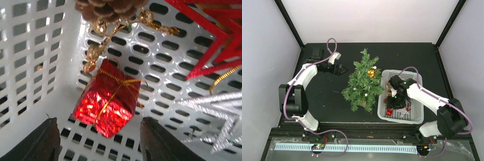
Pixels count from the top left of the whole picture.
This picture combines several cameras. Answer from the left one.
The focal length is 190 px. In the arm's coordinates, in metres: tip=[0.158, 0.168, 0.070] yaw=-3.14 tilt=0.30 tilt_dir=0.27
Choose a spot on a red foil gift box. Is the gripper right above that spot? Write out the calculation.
Red foil gift box: pixel (106, 99)
Where the gripper would land: (108, 104)
Offset right in the picture ≈ -0.001 m
Offset up in the picture ≈ 0.002 m
Picture right, in the arm's axes = (cos(yaw), sin(yaw)) = (cos(-3.14), sin(-3.14)) = (-1.000, -0.002)
Picture up, in the arm's axes = (-sin(yaw), cos(yaw)) = (0.002, -1.000)
Move = offset right * picture right + offset up * picture up = -0.001 * (-1.000, -0.002) + 0.002 * (0.002, -1.000) = (0.001, -0.002) m
New position = tip + move = (0.158, 0.168) + (0.001, -0.002) = (0.159, 0.166) m
Length of the move = sqrt(0.001^2 + (-0.002)^2) = 0.002 m
Lined up (within 0.02 m)? 0.002 < 0.02, so yes
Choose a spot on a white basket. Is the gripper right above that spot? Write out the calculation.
White basket: pixel (65, 104)
Where the gripper would land: (108, 104)
Offset right in the picture ≈ -0.044 m
Offset up in the picture ≈ -0.036 m
Picture right, in the arm's axes = (cos(yaw), sin(yaw)) = (cos(-3.14), sin(-3.14)) = (-1.000, -0.002)
Picture up, in the arm's axes = (-sin(yaw), cos(yaw)) = (0.002, -1.000)
Move = offset right * picture right + offset up * picture up = -0.044 * (-1.000, -0.002) + (-0.036) * (0.002, -1.000) = (0.044, 0.036) m
New position = tip + move = (0.158, 0.168) + (0.044, 0.036) = (0.202, 0.204) m
Length of the move = sqrt(0.044^2 + 0.036^2) = 0.057 m
Lined up (within 0.02 m)? 0.057 >= 0.02, so no
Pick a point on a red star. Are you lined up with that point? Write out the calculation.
Red star: pixel (219, 32)
Where the gripper would land: (108, 104)
Offset right in the picture ≈ 0.050 m
Offset up in the picture ≈ 0.043 m
Picture right, in the arm's axes = (cos(yaw), sin(yaw)) = (cos(-3.14), sin(-3.14)) = (-1.000, -0.002)
Picture up, in the arm's axes = (-sin(yaw), cos(yaw)) = (0.002, -1.000)
Move = offset right * picture right + offset up * picture up = 0.050 * (-1.000, -0.002) + 0.043 * (0.002, -1.000) = (-0.050, -0.043) m
New position = tip + move = (0.158, 0.168) + (-0.050, -0.043) = (0.108, 0.125) m
Length of the move = sqrt((-0.050)^2 + (-0.043)^2) = 0.066 m
Lined up (within 0.02 m)? 0.066 >= 0.02, so no
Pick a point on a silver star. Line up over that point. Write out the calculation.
Silver star: pixel (226, 114)
Where the gripper would land: (108, 104)
Offset right in the picture ≈ 0.070 m
Offset up in the picture ≈ -0.010 m
Picture right, in the arm's axes = (cos(yaw), sin(yaw)) = (cos(-3.14), sin(-3.14)) = (-1.000, -0.002)
Picture up, in the arm's axes = (-sin(yaw), cos(yaw)) = (0.002, -1.000)
Move = offset right * picture right + offset up * picture up = 0.070 * (-1.000, -0.002) + (-0.010) * (0.002, -1.000) = (-0.070, 0.010) m
New position = tip + move = (0.158, 0.168) + (-0.070, 0.010) = (0.088, 0.178) m
Length of the move = sqrt((-0.070)^2 + 0.010^2) = 0.071 m
Lined up before the move (within 0.02 m)? 0.071 >= 0.02, so no
